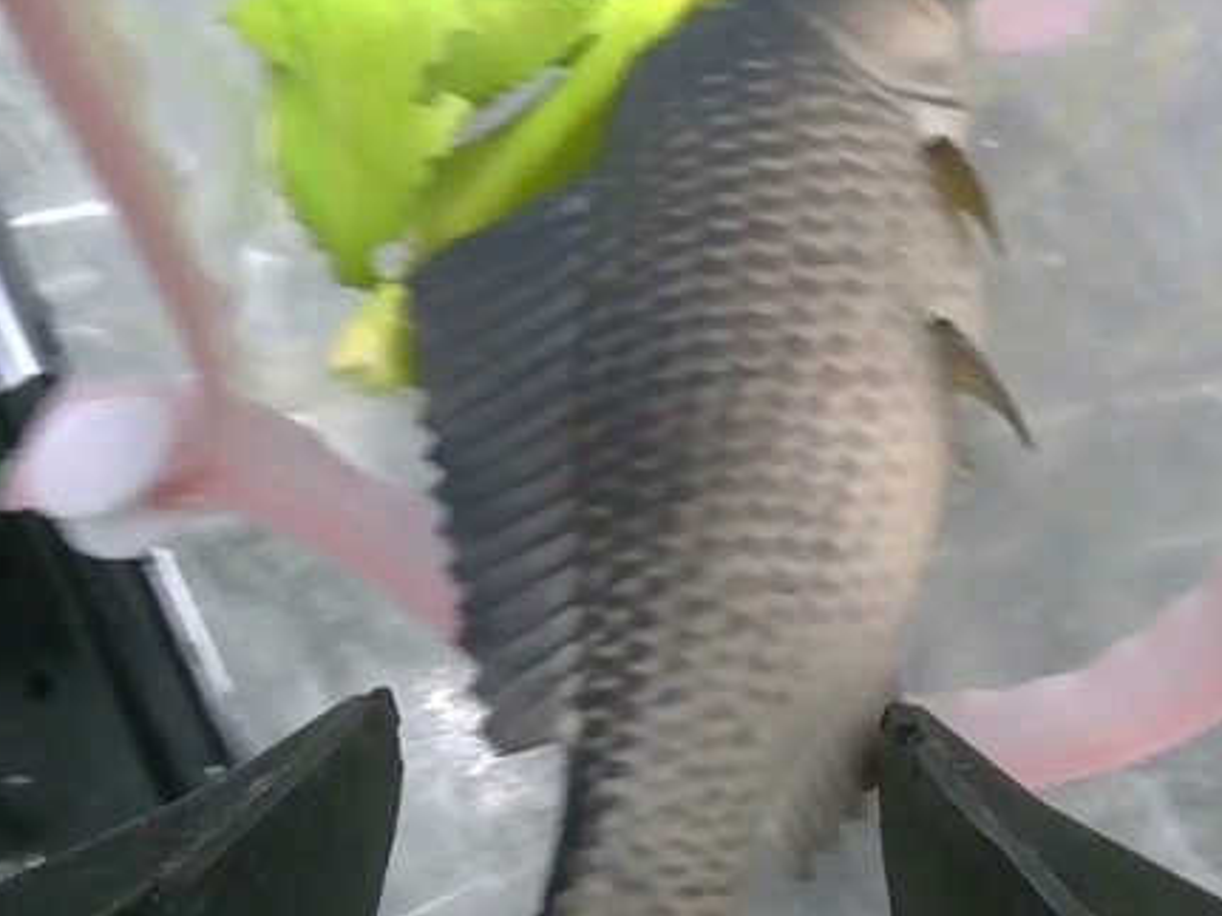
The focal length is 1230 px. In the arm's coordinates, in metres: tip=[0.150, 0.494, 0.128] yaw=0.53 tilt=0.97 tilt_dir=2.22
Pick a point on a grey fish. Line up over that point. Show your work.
Grey fish: at (696, 336)
Going straight down, the gripper lands at: (632, 727)
Error right in the image ≈ 0.010 m
Error up in the image ≈ 0.044 m
Image right, in the arm's axes = (cos(yaw), sin(yaw)) = (cos(0.53), sin(0.53)) = (0.863, 0.506)
Image up, in the arm's axes = (-sin(yaw), cos(yaw)) = (-0.506, 0.863)
Move = error right × image right + error up × image up = 0.010 × (0.863, 0.506) + 0.044 × (-0.506, 0.863) = (-0.014, 0.043) m
New position = tip + move = (0.150, 0.494) + (-0.014, 0.043) = (0.136, 0.537) m
Length of the move = √((-0.014)² + 0.043²) = 0.045 m
Lined up already (within 0.02 m)? 0.045 ≥ 0.02, so no
